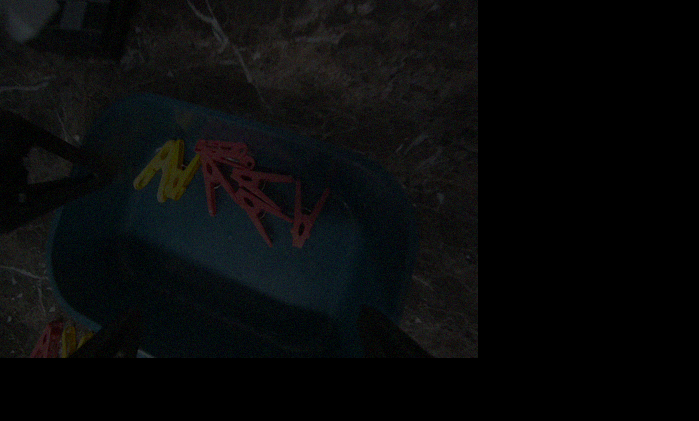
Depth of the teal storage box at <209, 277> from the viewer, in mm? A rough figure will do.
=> 216
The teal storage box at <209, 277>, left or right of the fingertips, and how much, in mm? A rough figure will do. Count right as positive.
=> -39
